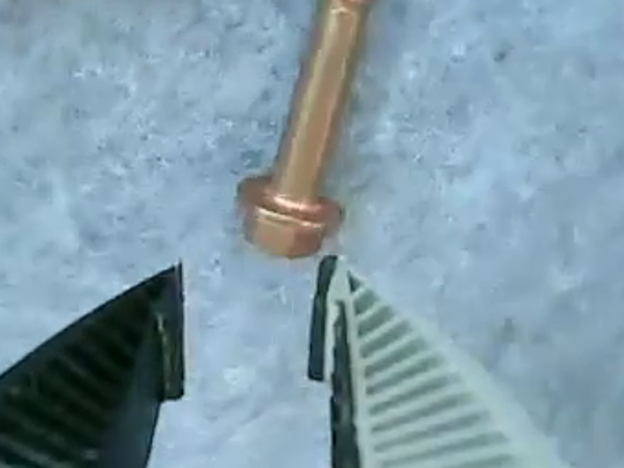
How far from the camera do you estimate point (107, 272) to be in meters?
0.17

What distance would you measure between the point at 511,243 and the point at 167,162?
6.9 centimetres

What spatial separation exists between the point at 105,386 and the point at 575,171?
10.0 centimetres

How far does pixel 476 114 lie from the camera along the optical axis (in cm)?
15.5

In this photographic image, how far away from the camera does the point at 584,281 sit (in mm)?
171

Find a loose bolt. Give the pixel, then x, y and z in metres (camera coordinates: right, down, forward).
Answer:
(322, 78), at (0.002, -0.027, 0.144)

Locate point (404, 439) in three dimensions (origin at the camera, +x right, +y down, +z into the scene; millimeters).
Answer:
(10, 22, 92)

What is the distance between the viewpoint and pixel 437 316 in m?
0.17

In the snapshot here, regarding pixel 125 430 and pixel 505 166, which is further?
pixel 505 166

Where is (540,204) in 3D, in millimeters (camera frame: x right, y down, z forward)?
(43, -6, 164)

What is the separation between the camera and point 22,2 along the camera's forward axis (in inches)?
5.58

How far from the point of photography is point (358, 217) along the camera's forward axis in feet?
0.53

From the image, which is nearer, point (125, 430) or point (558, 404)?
point (125, 430)

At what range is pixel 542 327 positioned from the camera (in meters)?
0.18

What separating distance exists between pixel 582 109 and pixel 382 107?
0.04 m

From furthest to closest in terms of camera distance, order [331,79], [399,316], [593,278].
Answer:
[593,278] > [331,79] > [399,316]

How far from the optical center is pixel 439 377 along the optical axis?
10.3 centimetres
